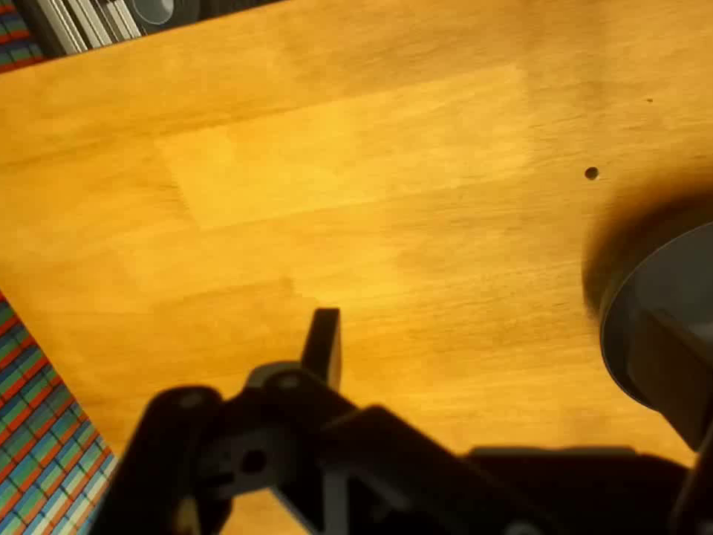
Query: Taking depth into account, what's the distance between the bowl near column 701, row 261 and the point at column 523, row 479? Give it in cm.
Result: About 38.5 cm apart.
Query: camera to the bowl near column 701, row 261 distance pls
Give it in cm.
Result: The camera is 39.3 cm from the bowl near column 701, row 261.
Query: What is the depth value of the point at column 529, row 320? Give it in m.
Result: The point at column 529, row 320 sits about 0.452 m away.
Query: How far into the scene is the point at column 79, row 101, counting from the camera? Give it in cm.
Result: Roughly 41.9 cm from the viewpoint.
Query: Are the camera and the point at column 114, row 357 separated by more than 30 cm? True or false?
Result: True.
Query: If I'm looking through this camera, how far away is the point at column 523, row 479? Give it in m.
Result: Approximately 0.087 m.
